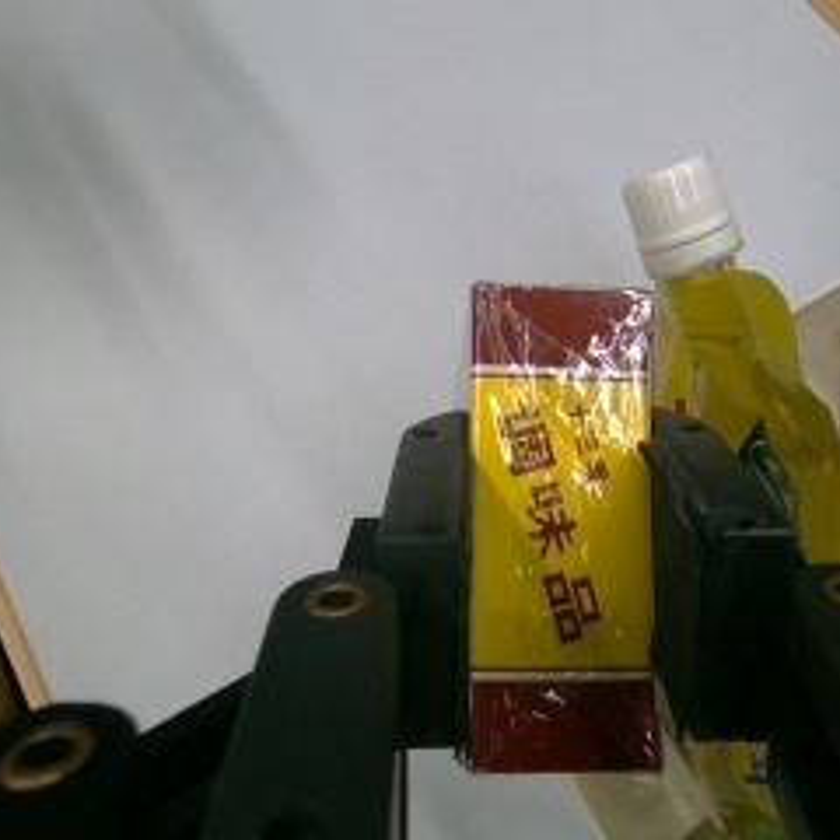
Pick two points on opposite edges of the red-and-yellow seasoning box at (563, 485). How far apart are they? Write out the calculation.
Actual size ≈ 5.9 cm
Edge pixels: (563, 288), (563, 771)
Size in the image = 771 − 288 = 483 px
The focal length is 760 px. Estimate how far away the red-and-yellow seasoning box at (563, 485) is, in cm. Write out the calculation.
Distance = focal length × actual size / size in the image = 760 × 5.9 / 483 = 9.3 cm
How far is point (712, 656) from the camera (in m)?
0.077
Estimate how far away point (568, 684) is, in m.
0.091
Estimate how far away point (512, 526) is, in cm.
9.3
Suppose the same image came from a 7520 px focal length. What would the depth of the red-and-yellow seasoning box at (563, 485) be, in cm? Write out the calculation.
Distance = focal length × actual size / size in the image = 7520 × 5.9 / 483 = 91.9 cm
